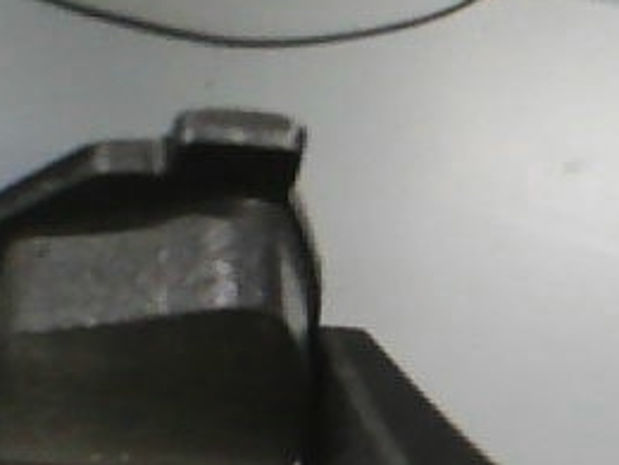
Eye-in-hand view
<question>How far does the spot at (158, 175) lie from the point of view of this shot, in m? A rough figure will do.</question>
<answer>~0.12 m</answer>
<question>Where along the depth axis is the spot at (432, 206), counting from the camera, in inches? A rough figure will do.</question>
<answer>~46 in</answer>
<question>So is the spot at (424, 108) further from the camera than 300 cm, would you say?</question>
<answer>no</answer>
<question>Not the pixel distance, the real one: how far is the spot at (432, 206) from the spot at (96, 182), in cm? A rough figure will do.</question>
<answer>~105 cm</answer>
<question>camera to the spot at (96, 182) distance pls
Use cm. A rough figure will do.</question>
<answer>~12 cm</answer>
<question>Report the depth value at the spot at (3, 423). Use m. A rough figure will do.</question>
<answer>~0.12 m</answer>
